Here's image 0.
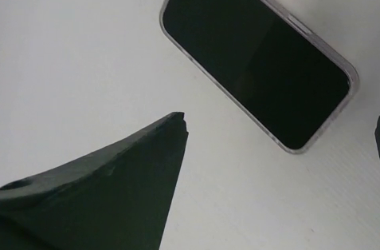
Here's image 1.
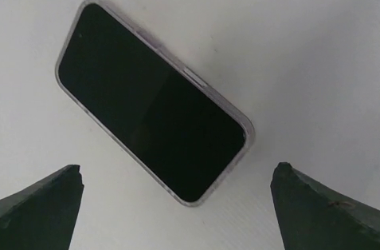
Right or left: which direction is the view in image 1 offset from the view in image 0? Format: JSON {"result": "right"}
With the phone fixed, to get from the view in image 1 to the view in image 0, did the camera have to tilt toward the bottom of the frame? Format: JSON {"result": "yes"}
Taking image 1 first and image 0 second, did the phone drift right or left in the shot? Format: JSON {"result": "right"}
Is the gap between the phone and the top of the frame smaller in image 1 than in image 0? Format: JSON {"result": "no"}
